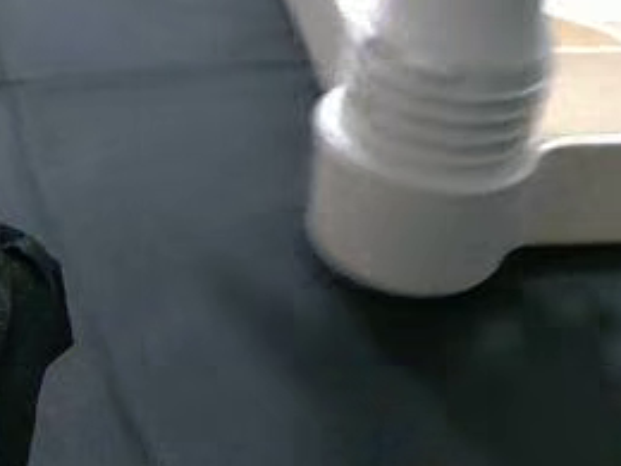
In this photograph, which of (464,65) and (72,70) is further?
(72,70)

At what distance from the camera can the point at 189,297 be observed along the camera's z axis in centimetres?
23.6

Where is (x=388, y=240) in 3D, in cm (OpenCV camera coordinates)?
(1.8, 0.1, 22.7)

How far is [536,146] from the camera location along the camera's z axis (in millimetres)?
226

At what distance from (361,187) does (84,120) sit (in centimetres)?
11.2

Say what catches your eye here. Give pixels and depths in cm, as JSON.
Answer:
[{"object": "socket", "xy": [419, 201], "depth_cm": 22.0}]

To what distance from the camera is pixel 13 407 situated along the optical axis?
0.287 ft

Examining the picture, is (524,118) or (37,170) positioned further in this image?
(37,170)

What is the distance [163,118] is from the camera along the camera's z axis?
302mm

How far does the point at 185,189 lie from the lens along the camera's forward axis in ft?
0.893

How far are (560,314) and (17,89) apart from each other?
0.597 ft

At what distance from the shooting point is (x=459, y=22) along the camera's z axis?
0.203 metres

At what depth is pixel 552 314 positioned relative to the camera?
0.238 metres

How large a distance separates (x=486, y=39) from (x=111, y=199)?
0.376 feet

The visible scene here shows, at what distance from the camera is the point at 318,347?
8.86 inches

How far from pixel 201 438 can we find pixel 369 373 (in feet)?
0.134

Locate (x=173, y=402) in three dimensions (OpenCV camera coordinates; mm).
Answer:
(-29, 36, 209)
